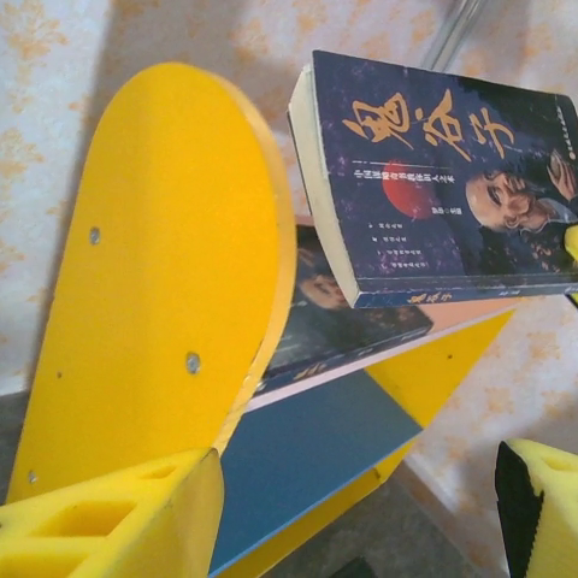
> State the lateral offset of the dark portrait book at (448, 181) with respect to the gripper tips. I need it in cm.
Maybe 5.1 centimetres right.
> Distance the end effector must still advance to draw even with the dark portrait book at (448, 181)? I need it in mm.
223 millimetres.
